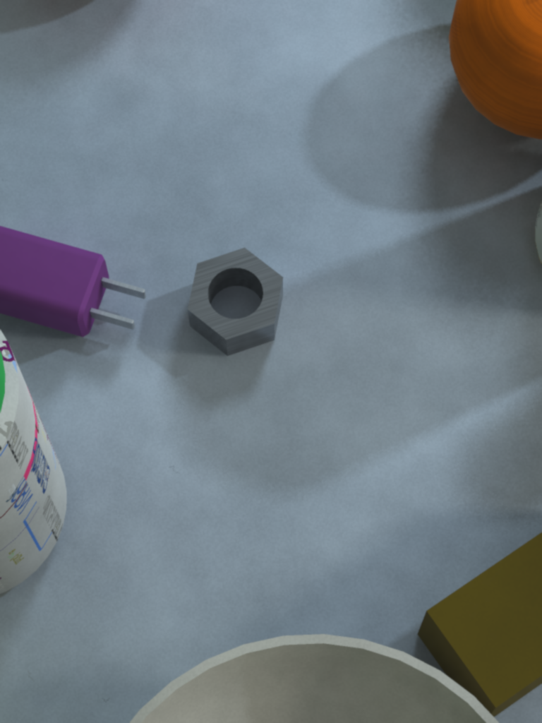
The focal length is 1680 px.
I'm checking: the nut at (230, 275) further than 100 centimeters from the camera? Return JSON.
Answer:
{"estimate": false}
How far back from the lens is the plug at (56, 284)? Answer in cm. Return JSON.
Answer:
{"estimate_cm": 60.8}
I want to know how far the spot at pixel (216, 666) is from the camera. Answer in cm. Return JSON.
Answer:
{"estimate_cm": 53.8}
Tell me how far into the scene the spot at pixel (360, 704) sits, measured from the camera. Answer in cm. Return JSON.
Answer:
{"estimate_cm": 55.8}
